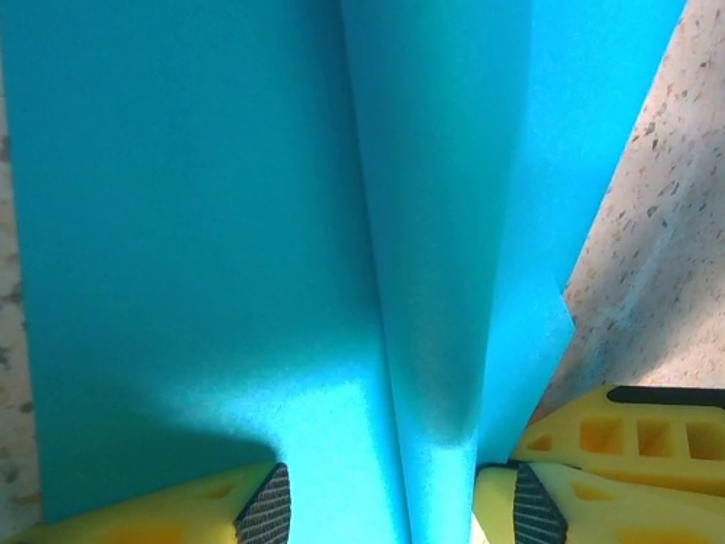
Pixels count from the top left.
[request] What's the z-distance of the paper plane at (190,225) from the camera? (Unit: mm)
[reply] It's about 63 mm away.
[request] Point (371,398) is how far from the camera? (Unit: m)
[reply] Maybe 0.094 m.
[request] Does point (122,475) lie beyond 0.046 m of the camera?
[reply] Yes.
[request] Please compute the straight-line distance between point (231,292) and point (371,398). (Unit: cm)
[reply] Approximately 3.5 cm.
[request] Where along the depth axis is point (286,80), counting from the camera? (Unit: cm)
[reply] It's roughly 6.2 cm from the lens.
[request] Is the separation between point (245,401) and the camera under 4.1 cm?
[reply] No.
